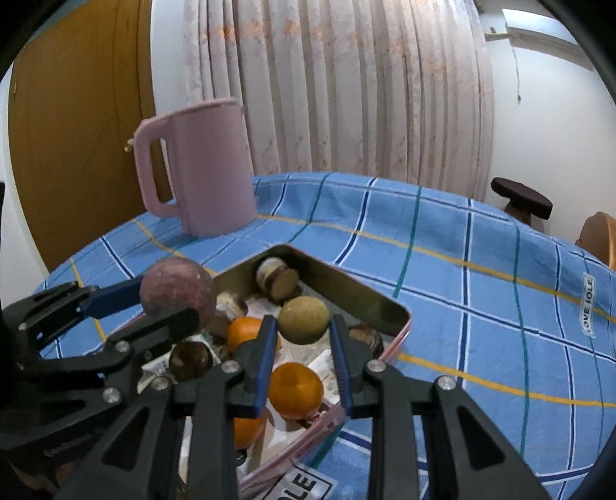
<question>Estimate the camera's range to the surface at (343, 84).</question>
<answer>895 mm</answer>
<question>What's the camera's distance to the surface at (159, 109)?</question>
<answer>696 mm</answer>
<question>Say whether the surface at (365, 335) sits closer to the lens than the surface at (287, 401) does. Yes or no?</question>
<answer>No</answer>
